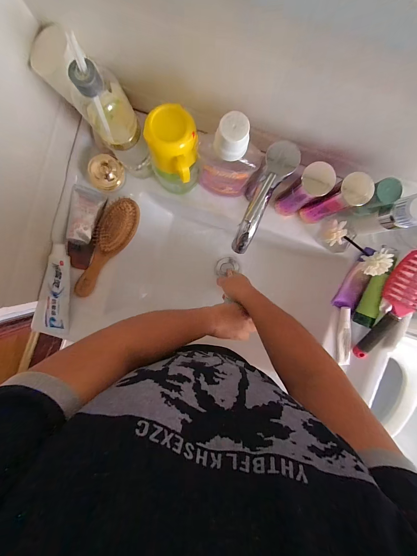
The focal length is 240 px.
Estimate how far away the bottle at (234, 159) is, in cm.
38.2
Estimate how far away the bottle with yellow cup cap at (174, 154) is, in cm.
40.0
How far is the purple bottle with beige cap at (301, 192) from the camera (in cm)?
41.0
